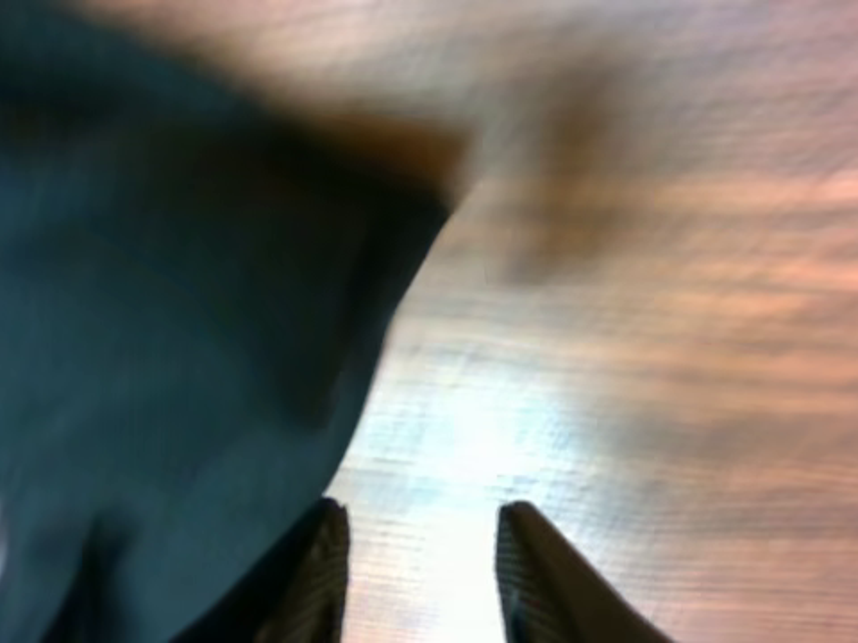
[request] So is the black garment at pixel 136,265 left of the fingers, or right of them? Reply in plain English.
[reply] The answer is left.
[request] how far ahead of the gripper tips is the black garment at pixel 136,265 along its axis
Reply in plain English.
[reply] Something like 2.4in.
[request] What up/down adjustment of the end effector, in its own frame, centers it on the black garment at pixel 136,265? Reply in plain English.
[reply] 1.0in up in the wrist view.
